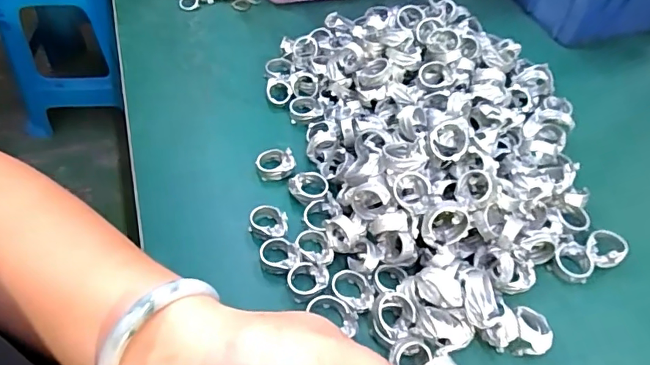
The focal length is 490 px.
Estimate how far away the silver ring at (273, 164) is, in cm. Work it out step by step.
Edge pixels: (254, 164), (296, 164)
Actual size ≈ 3.2 cm
Apparent size = 296 - 254 = 42 px
Depth = focal length · actual size / apparent size = 490 · 3.2 / 42 = 37.3 cm
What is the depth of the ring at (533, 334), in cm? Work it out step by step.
Edge pixels: (527, 306), (527, 356)
Actual size ≈ 3.0 cm
Apparent size = 356 - 306 = 50 px
Depth = focal length · actual size / apparent size = 490 · 3.0 / 50 = 29.4 cm
